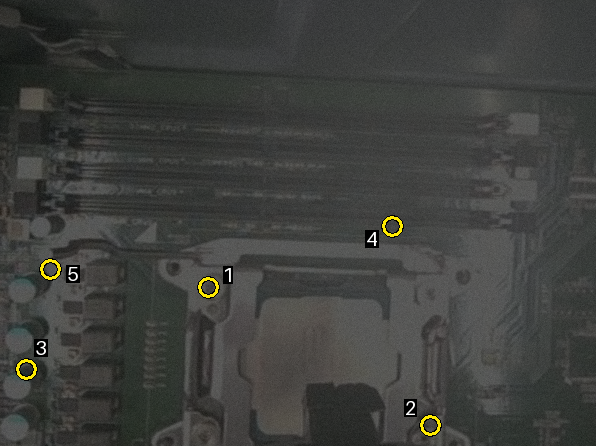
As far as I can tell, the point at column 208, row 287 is 20.1 cm from the camera.
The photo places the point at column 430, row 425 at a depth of 21.1 cm.
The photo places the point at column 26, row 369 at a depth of 19.9 cm.
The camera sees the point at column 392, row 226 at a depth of 20.9 cm.
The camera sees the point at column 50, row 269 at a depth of 20.3 cm.
